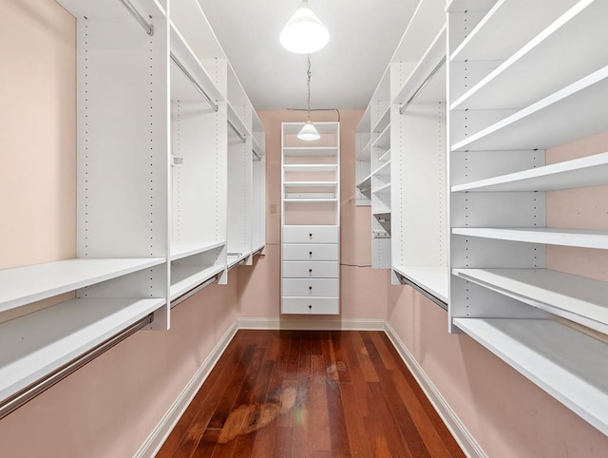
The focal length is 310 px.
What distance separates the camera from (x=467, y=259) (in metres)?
1.22

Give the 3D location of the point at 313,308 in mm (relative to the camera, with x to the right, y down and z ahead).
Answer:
(104, 828, 3258)

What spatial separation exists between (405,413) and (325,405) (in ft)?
1.68

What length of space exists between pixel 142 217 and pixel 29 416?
69cm

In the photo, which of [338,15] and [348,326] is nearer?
[338,15]

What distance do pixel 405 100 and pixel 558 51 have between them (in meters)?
1.31

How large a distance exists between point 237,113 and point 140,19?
4.52 ft

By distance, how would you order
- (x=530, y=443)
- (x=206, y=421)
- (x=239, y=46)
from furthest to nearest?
(x=239, y=46) > (x=206, y=421) > (x=530, y=443)

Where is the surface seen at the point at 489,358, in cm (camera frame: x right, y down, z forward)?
(88, 61, 147)

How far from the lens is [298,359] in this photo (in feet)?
9.18

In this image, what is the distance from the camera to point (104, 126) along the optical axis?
3.82 feet

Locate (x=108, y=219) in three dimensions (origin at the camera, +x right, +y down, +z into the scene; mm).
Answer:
(-735, -38, 1174)

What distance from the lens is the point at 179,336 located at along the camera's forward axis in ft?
6.66

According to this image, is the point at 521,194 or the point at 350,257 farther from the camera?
the point at 350,257

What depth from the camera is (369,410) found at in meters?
2.04

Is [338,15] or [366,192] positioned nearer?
[338,15]

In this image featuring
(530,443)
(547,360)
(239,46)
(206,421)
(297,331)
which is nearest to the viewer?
(547,360)

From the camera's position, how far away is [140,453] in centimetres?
153

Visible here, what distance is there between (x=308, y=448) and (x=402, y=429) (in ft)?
1.92

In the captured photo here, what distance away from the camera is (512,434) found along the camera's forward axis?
1304 mm

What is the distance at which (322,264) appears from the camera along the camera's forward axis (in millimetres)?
3268

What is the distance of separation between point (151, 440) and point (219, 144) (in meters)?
1.68

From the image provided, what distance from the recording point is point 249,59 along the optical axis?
2.54 m
